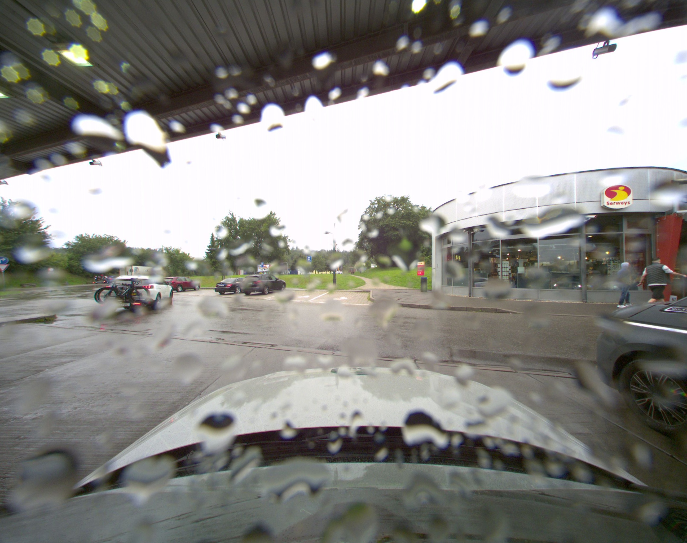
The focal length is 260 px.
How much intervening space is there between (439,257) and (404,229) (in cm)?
2575

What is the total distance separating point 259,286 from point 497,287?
52.0 ft

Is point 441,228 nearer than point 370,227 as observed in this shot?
Yes

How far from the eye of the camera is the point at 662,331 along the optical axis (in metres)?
2.35

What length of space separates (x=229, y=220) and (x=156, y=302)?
4642 cm

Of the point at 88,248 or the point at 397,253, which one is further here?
the point at 88,248

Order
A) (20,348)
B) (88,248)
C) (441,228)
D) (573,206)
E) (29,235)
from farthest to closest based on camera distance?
(88,248) → (29,235) → (441,228) → (573,206) → (20,348)

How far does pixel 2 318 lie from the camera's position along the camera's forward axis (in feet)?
28.3

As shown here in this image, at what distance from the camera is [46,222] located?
4502 centimetres

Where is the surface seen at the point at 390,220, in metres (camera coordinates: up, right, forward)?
(7.75, 6.68, 41.10)

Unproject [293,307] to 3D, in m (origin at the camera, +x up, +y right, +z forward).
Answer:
(-1.69, -2.47, 11.58)

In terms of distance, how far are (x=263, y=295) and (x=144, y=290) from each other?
9244mm

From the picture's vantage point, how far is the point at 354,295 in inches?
669

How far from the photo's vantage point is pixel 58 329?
24.0 feet

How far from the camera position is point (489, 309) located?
9475 millimetres

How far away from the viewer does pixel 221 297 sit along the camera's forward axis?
60.7 ft

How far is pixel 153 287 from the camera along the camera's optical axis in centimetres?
1126

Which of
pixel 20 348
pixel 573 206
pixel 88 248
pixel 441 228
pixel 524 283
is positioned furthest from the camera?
pixel 88 248

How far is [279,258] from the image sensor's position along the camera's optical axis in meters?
58.3

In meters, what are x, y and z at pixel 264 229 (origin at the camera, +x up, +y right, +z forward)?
(7.68, -16.17, 49.62)

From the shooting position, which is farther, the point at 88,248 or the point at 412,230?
the point at 88,248

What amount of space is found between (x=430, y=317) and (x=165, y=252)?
80.9 m

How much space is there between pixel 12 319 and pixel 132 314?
9.77 feet
